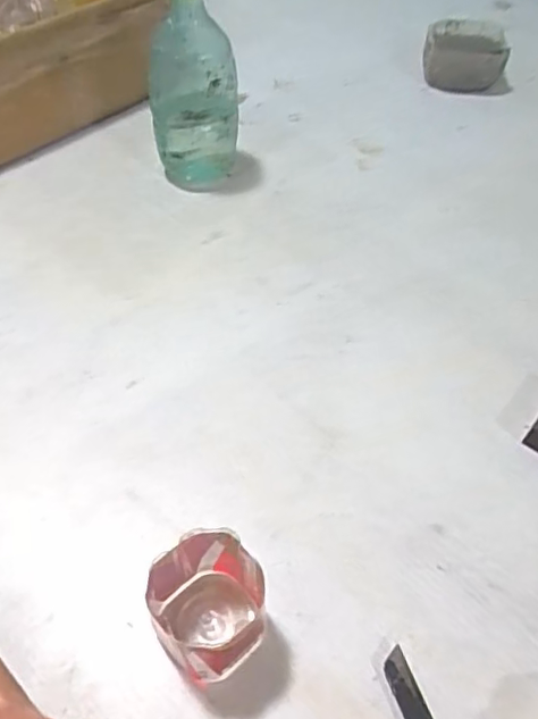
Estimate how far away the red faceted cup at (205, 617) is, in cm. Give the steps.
Opposite edges: (205, 530), (205, 685)
Physical span ≈ 10.0 cm
Span in pixels = 685 − 530 = 155 px
Focal length ≈ 640 px
Distance from the camera = focal length × physical span / span in pixels = 640 × 10.0 / 155 = 41.3 cm
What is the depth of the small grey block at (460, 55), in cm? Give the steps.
Opposite edges: (422, 54), (509, 54)
Physical span ≈ 11.5 cm
Span in pixels = 509 − 422 = 87 px
Distance from the camera = focal length × physical span / span in pixels = 640 × 11.5 / 87 = 84.6 cm
